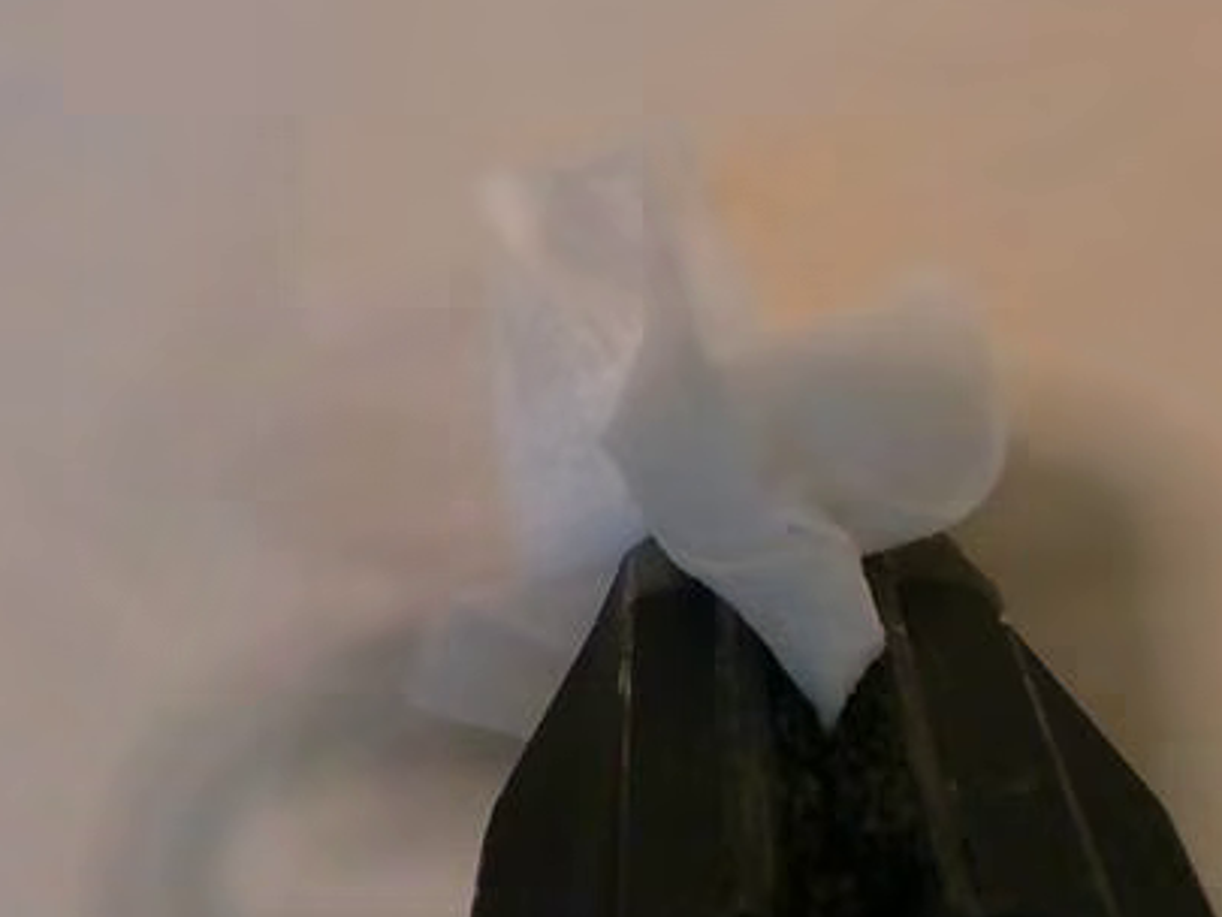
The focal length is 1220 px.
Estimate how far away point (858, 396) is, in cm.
8.0
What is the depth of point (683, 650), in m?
0.071
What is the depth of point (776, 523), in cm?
7.4
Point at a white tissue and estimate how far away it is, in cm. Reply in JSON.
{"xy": [786, 460], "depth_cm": 7.7}
